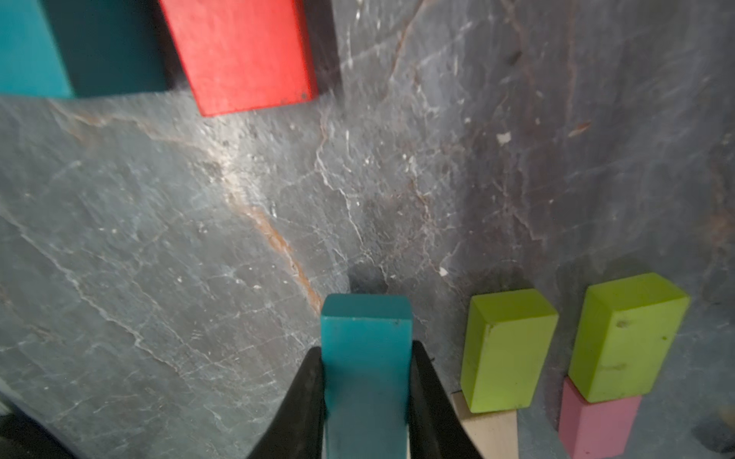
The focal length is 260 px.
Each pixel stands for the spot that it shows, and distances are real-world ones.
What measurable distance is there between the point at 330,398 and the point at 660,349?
0.145 meters

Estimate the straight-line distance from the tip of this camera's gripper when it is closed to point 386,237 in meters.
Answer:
0.046

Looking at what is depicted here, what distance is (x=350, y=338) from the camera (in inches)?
3.23

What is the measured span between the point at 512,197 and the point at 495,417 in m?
0.110

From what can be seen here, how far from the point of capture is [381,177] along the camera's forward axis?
0.295ft

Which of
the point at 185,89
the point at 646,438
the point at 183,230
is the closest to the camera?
the point at 185,89

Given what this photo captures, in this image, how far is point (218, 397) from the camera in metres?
0.140

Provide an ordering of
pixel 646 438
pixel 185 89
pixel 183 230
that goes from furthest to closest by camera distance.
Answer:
pixel 646 438
pixel 183 230
pixel 185 89

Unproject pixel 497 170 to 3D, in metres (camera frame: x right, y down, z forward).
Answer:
(0.048, -0.017, 0.091)

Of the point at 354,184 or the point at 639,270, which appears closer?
the point at 354,184

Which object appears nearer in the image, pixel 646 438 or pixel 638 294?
pixel 638 294

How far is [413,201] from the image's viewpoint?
0.310 ft

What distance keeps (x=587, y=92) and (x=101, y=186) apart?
16.2 centimetres

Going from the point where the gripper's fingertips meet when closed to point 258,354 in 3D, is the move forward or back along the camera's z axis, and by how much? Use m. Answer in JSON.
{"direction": "forward", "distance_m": 0.031}

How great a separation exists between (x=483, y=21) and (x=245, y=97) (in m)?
0.068

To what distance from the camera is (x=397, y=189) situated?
92mm

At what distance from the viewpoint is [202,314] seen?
0.114 meters

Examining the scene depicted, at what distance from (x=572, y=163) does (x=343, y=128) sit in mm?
81

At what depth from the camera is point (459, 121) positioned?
8.3 cm

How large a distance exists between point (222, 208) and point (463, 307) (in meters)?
0.109

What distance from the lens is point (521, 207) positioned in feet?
0.319

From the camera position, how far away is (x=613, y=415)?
0.135 meters

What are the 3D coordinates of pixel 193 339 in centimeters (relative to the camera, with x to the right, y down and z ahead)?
(-7.9, 5.1, 12.1)

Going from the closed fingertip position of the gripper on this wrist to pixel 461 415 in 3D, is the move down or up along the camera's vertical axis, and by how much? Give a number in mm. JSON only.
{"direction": "down", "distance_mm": 46}

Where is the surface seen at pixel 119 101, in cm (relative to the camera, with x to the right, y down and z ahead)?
(-7.3, -3.4, 7.7)

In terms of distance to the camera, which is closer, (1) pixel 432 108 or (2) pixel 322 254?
(1) pixel 432 108

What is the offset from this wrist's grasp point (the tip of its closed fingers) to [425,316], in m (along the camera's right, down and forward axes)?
(0.029, -0.010, 0.025)
